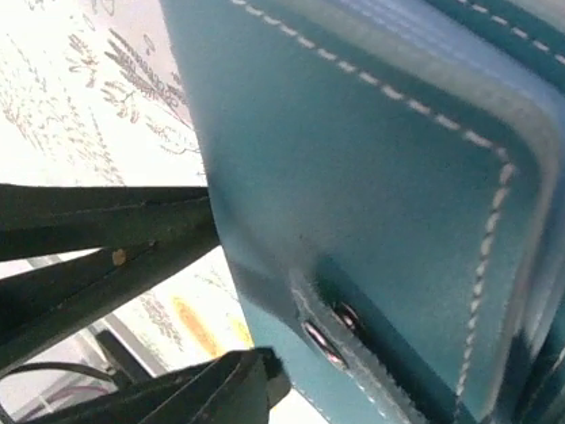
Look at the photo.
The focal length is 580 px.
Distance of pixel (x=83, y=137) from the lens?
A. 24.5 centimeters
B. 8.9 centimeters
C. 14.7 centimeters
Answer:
A
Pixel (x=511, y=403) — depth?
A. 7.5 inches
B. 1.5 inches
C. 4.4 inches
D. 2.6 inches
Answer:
D
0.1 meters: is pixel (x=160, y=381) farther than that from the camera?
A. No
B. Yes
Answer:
A
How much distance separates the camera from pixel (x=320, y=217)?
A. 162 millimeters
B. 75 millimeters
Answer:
B
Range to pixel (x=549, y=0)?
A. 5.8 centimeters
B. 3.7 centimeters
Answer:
A
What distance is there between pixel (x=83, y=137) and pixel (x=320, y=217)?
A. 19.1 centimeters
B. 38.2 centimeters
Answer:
A
